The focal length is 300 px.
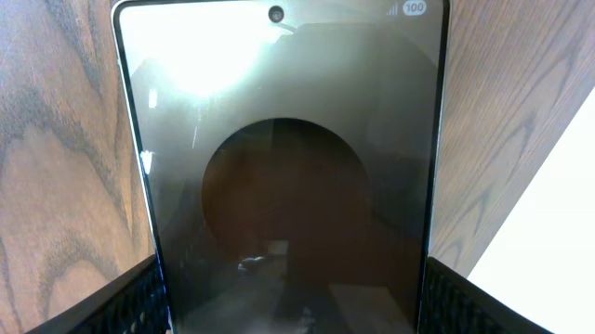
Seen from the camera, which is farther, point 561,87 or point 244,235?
point 561,87

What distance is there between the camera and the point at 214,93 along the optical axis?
7.3 centimetres

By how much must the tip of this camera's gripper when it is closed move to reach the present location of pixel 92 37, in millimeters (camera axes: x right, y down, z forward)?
(-108, -102, 61)

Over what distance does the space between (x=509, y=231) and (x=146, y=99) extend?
23.22 inches

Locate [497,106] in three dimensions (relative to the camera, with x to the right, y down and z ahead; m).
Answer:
(0.211, -0.066, 0.320)

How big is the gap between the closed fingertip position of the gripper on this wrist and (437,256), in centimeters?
44.6

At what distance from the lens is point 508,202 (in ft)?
1.529

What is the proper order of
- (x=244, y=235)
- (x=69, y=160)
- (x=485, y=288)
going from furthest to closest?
(x=485, y=288), (x=69, y=160), (x=244, y=235)

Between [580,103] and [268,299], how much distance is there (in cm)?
49.1

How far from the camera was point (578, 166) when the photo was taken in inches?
15.98

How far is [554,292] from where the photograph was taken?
0.451 m

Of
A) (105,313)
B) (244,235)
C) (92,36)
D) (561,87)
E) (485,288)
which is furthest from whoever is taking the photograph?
(485,288)

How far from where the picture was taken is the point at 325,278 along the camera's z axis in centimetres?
8.8

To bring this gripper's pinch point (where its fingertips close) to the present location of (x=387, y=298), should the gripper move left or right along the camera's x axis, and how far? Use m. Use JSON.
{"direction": "right", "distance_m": 0.026}

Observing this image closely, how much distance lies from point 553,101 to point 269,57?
429mm

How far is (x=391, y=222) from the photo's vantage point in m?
0.082

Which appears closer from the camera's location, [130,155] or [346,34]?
[346,34]

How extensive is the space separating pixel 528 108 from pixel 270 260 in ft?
1.271

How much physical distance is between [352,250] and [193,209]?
0.045 metres

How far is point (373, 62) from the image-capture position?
7.0cm

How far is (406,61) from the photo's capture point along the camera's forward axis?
6.9cm

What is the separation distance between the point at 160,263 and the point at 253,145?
4.4cm

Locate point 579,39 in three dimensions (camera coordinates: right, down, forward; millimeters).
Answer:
(292, -134, 314)

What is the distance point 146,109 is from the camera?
0.074m

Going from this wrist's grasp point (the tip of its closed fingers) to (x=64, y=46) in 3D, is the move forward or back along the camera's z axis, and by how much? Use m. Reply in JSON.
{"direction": "forward", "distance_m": 0.059}

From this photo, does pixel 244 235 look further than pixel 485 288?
No

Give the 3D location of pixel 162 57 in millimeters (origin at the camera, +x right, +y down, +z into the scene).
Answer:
(-32, -26, 70)
